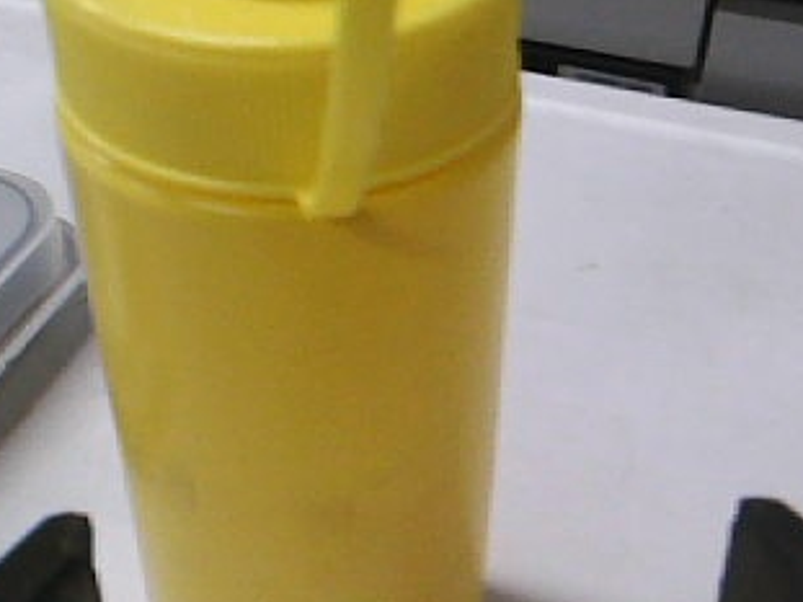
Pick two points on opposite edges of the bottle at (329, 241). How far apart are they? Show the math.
Physical size: about 5.6 cm
Edges: (86, 241), (509, 241)
Apparent size = 509 - 86 = 423 px
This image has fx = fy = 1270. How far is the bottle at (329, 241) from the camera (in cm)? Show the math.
Distance = focal length * physical size / apparent size = 1270 * 5.6 / 423 = 16.8 cm
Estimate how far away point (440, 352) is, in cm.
17.3
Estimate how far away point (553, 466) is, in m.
0.31
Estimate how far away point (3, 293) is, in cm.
30.1
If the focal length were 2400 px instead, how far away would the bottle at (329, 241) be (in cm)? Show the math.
Distance = focal length * physical size / apparent size = 2400 * 5.6 / 423 = 31.8 cm
